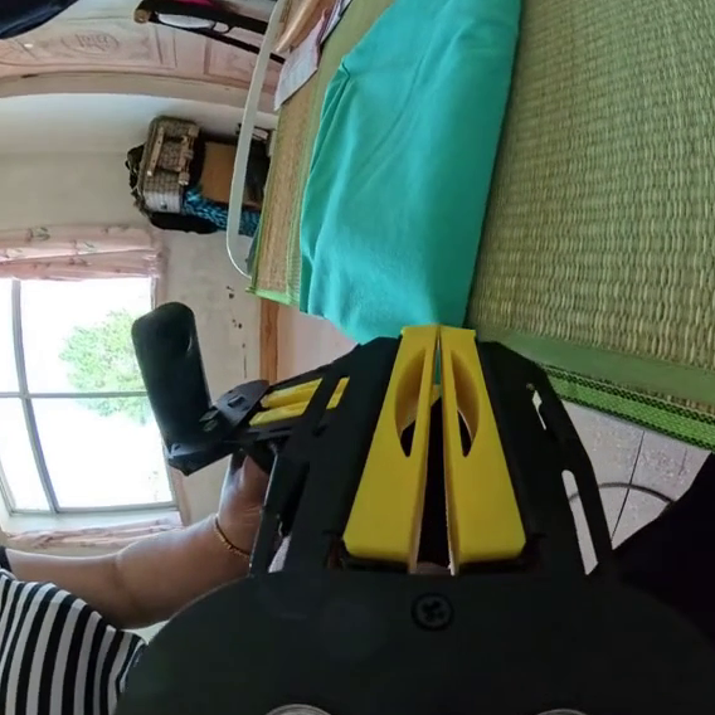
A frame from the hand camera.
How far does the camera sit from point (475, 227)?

Point (475, 227) sits about 0.23 m away.

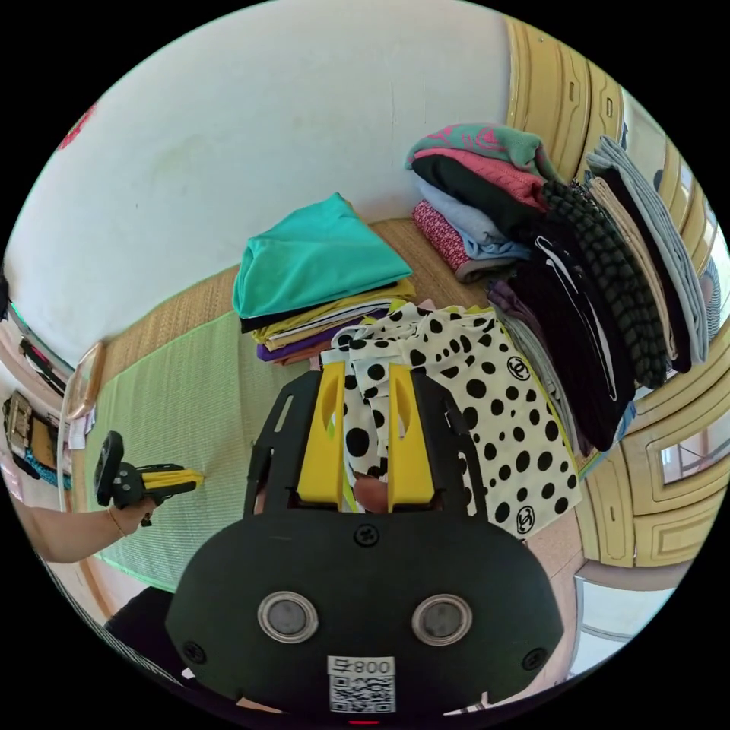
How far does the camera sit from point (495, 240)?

Point (495, 240) sits about 0.47 m away.

